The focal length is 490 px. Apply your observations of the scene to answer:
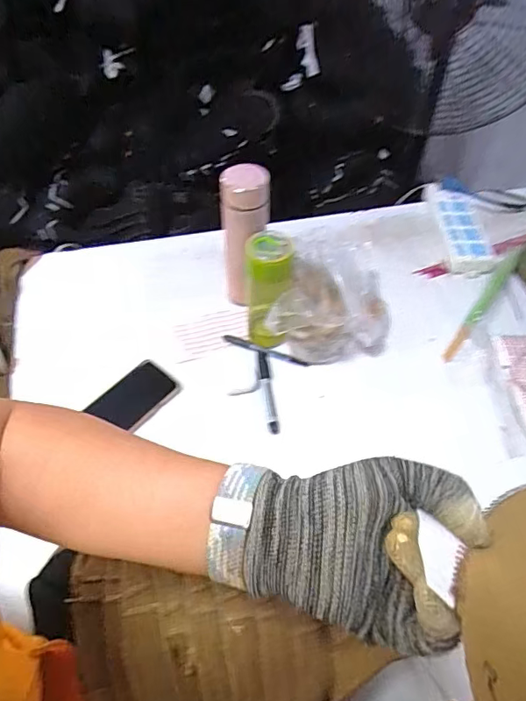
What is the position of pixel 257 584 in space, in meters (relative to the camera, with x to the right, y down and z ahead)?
(-0.003, 0.126, 0.262)

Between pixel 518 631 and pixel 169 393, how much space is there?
0.59m

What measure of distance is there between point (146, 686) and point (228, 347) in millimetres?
487

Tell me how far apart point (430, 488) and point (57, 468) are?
216 mm

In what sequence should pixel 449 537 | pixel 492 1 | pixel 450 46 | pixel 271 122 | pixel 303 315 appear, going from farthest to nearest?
pixel 271 122
pixel 450 46
pixel 492 1
pixel 303 315
pixel 449 537

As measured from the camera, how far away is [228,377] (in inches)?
29.37

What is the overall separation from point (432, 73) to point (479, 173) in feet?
1.00

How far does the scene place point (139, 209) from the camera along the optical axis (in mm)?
1506

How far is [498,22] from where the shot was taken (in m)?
1.06

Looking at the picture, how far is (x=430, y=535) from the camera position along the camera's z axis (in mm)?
231

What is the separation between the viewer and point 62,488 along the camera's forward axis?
29.1 centimetres

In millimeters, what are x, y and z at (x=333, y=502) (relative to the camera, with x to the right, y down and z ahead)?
(37, 79, 254)

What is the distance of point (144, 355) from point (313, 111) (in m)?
1.28

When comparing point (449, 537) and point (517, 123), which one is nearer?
point (449, 537)

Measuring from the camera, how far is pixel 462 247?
36.27 inches

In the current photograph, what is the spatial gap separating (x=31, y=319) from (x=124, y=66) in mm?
1133

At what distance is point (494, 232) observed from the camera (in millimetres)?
1016

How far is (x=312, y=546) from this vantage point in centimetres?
25.0

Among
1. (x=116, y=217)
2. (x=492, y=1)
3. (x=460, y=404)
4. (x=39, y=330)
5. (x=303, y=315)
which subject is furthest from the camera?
(x=116, y=217)

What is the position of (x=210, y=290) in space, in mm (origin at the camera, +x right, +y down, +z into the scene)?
(-93, -108, 874)

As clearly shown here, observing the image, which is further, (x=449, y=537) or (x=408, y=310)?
(x=408, y=310)

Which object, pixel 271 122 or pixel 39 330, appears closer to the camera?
pixel 39 330

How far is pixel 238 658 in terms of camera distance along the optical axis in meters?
0.40
